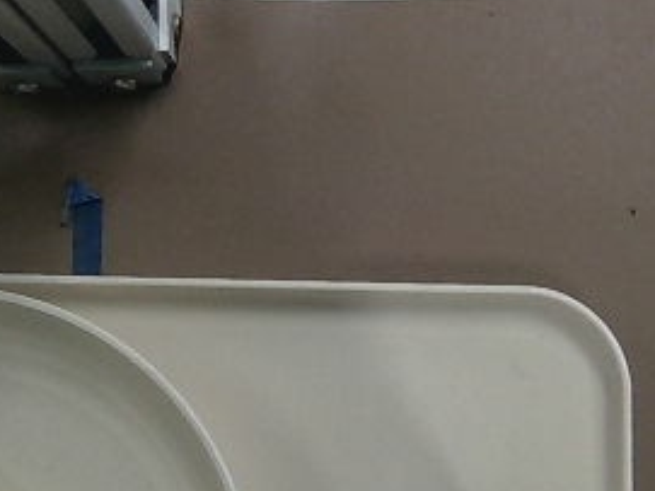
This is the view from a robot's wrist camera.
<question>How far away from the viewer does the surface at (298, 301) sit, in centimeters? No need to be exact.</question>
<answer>About 37 centimeters.</answer>
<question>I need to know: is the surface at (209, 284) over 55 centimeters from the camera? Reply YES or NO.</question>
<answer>NO.</answer>
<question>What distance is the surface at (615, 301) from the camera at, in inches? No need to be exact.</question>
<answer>About 15 inches.</answer>
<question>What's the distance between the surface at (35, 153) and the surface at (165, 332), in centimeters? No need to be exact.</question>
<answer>About 8 centimeters.</answer>
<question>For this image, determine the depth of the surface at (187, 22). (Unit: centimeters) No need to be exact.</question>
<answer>About 39 centimeters.</answer>
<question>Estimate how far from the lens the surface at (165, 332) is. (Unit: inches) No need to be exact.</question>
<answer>About 15 inches.</answer>
